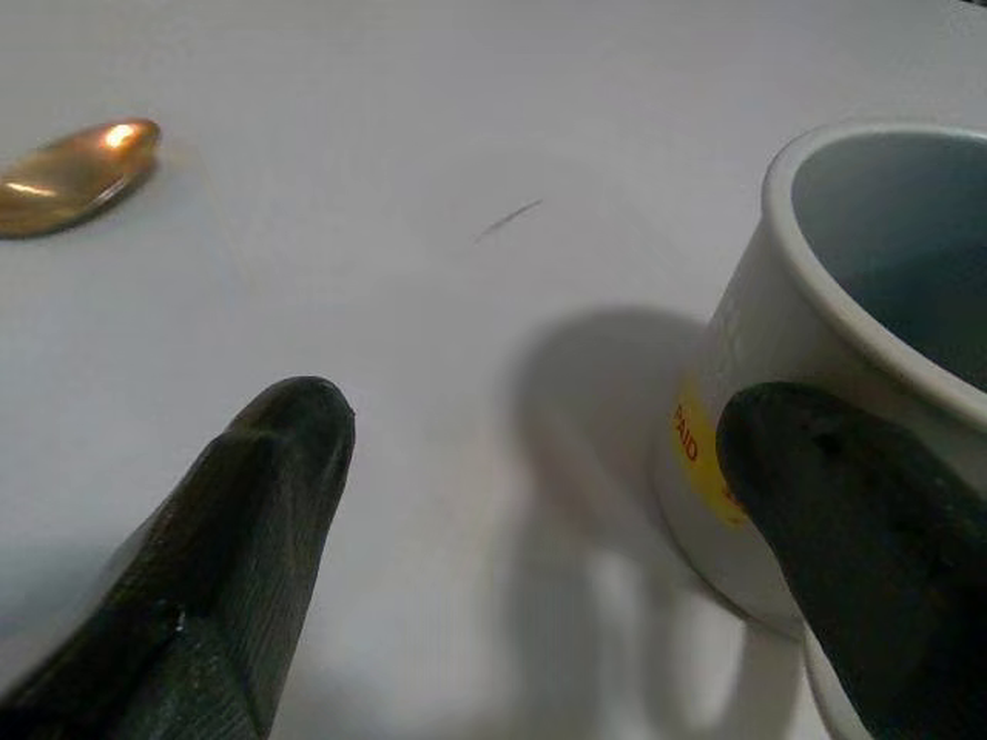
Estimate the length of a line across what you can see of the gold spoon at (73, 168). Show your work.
True size ≈ 2.6 cm
Endpoints: (62, 139), (93, 215)
Size in pixels = √((93 - 62)² + (215 - 139)²) = 82 px
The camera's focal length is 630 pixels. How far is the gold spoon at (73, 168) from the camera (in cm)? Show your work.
Depth = focal length · true size / size in pixels = 630 · 2.6 / 82 = 20.0 cm
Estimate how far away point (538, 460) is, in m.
0.156
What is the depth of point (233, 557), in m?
0.061
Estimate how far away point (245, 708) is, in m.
0.064
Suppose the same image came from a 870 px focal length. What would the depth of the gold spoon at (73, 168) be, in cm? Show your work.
Depth = focal length · true size / size in pixels = 870 · 2.6 / 82 = 27.6 cm
